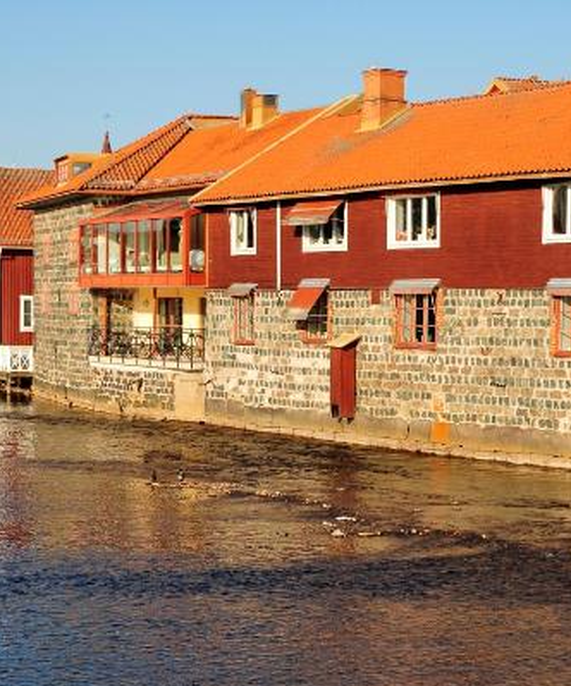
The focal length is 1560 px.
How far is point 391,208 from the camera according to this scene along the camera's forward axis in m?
39.8

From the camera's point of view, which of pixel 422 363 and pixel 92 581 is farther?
pixel 422 363

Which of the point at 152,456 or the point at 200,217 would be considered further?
the point at 200,217

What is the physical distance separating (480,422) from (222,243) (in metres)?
12.4

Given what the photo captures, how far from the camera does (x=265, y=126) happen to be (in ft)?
178

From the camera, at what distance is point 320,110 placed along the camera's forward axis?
51.8 meters

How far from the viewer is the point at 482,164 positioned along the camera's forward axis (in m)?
37.1

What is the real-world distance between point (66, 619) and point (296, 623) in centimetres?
256

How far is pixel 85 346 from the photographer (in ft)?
185

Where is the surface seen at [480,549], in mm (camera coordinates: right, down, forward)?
(2867, 3031, 22913)

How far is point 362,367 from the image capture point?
133ft

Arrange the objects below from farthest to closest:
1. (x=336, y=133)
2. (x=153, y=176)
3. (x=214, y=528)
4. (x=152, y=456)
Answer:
(x=153, y=176) → (x=336, y=133) → (x=152, y=456) → (x=214, y=528)

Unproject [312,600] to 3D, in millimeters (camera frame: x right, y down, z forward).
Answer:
(317, 3064, 18504)

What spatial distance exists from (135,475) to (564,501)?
30.8 feet

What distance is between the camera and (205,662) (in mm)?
15213

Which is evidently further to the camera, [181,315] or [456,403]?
[181,315]

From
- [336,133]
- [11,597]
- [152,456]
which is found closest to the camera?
[11,597]

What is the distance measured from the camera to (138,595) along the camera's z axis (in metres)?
18.8

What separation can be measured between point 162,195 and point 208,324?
7707mm

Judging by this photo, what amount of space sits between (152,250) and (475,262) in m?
16.3

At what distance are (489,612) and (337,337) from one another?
23625 mm

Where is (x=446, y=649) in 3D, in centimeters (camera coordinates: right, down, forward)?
(164, 313, 1592)

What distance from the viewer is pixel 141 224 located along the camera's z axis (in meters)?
51.2
